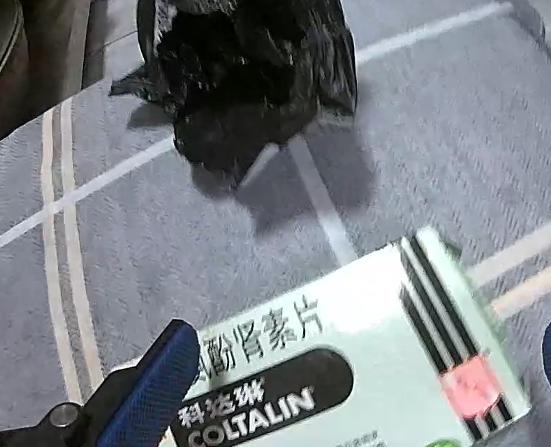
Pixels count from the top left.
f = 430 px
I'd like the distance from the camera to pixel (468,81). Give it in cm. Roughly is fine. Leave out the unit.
18
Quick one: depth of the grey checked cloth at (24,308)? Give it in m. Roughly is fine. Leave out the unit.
0.18
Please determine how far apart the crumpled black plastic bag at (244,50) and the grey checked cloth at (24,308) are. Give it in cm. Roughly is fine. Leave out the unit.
16
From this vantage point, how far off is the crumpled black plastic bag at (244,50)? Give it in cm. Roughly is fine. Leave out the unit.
15
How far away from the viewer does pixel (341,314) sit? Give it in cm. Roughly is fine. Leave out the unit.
13
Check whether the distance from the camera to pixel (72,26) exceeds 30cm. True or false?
true
